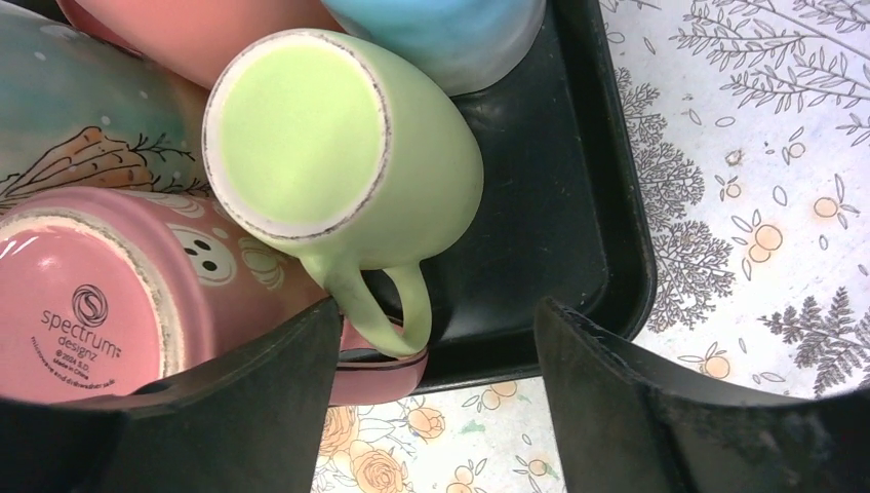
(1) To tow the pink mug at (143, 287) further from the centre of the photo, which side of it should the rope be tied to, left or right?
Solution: Left
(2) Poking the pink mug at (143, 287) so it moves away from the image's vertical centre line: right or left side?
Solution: Right
